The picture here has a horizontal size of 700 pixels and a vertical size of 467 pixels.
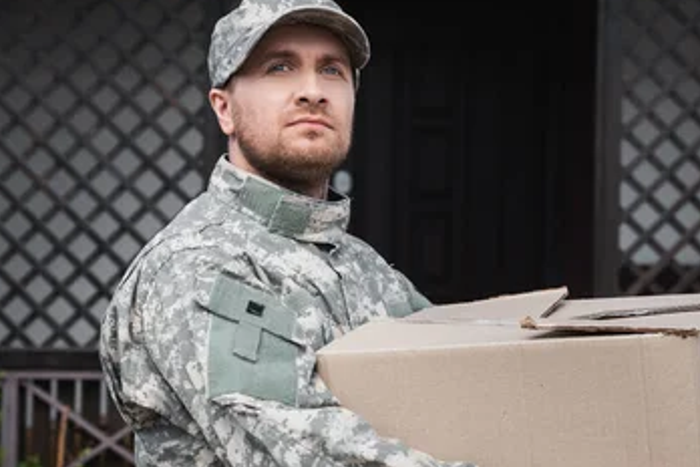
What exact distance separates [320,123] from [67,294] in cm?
374

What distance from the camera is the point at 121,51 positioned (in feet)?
18.8

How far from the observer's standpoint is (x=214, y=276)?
1984 millimetres

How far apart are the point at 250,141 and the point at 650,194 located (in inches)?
138

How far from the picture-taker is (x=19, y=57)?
601cm

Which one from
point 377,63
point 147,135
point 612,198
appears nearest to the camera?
point 612,198

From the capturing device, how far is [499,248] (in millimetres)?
7841

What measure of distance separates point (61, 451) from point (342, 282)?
3.51m

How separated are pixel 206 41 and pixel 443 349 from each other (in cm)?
384

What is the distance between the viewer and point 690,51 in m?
6.78

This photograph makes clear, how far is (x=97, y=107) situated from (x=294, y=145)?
3.73 metres

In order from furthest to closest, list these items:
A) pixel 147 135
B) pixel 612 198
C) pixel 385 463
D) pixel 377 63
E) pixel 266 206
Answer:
1. pixel 377 63
2. pixel 147 135
3. pixel 612 198
4. pixel 266 206
5. pixel 385 463

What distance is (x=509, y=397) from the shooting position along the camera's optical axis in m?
1.86

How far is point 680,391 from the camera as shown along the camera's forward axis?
1.78 metres

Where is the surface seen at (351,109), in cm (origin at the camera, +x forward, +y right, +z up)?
(224, 0, 19)

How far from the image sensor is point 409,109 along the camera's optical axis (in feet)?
25.3

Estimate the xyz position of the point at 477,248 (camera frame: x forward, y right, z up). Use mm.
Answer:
(7820, 687, -81)

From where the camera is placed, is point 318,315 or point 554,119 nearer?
point 318,315

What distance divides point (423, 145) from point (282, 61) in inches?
220

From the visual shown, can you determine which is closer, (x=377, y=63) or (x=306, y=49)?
(x=306, y=49)

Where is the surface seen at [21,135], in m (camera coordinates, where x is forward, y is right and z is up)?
(6.23, -1.38, 0.41)

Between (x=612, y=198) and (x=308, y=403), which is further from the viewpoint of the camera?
(x=612, y=198)

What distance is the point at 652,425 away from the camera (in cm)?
180
